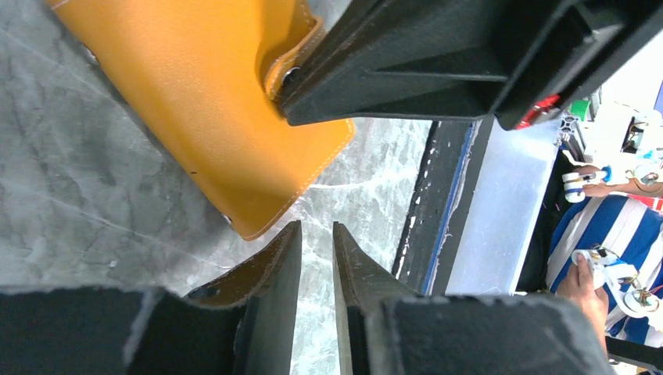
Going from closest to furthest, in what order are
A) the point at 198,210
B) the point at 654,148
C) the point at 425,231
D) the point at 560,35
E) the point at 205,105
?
the point at 560,35 < the point at 205,105 < the point at 198,210 < the point at 425,231 < the point at 654,148

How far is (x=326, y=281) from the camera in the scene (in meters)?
0.215

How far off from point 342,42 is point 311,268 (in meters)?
0.133

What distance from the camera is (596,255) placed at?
0.826 metres

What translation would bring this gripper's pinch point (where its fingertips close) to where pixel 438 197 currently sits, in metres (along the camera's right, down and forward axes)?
(0.103, -0.011, 0.154)

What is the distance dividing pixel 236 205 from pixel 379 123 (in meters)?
0.115

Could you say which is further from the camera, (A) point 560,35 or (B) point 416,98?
(B) point 416,98

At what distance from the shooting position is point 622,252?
0.828 m

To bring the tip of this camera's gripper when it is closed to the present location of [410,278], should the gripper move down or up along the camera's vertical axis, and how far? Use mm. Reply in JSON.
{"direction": "down", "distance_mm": 63}

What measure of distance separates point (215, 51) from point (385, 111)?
0.216 feet

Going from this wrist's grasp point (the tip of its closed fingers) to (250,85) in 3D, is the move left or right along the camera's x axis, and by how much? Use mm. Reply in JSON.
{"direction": "left", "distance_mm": 23}

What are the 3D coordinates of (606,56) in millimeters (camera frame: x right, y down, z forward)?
(79, -38, 95)

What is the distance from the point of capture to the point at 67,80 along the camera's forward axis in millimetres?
98

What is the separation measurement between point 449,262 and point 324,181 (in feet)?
0.747

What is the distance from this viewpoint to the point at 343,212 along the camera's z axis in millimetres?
210

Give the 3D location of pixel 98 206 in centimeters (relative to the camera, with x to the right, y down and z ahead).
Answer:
(-7.7, 0.6, 11.1)

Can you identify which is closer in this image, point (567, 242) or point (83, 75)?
point (83, 75)

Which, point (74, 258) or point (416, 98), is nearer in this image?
point (74, 258)

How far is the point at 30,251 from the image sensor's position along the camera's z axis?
10.1cm

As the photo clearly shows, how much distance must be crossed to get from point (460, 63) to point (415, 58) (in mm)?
15

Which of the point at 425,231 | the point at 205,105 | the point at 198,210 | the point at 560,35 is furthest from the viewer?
the point at 425,231

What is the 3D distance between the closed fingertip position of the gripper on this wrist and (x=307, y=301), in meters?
0.077

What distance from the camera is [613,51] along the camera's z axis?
3.67 inches

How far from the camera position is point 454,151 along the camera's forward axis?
11.94 inches

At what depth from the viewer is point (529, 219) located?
0.635 m

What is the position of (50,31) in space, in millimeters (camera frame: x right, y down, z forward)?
(-77, -44, 92)

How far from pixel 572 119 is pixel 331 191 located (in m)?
0.662
